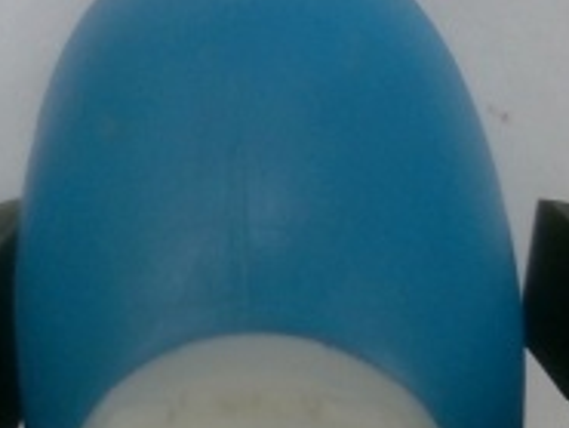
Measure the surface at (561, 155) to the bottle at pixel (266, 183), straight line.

171 mm.

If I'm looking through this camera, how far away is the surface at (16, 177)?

223 mm.

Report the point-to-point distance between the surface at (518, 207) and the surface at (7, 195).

173 mm.

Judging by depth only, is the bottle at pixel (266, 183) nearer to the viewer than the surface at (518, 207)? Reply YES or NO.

YES.

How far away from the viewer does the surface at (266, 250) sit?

77 mm.

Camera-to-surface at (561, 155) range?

225 mm.

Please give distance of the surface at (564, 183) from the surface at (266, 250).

177 mm.

